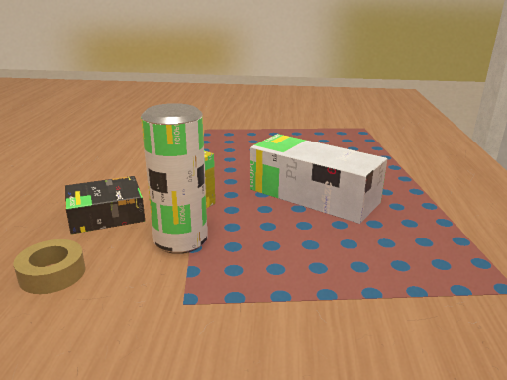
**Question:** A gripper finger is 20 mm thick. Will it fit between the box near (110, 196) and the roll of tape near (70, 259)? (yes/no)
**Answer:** yes

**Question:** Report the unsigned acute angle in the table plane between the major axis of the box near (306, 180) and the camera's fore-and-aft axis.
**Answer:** 55°

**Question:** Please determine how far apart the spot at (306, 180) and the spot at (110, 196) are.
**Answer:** 213 mm

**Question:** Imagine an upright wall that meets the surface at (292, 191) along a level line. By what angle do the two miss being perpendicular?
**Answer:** 90°

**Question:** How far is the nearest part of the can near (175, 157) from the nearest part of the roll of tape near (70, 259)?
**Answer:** 65 mm

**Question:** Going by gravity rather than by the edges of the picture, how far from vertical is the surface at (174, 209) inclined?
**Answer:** 0°

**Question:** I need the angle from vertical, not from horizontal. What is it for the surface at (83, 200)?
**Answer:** 89°

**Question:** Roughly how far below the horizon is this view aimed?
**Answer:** 26°

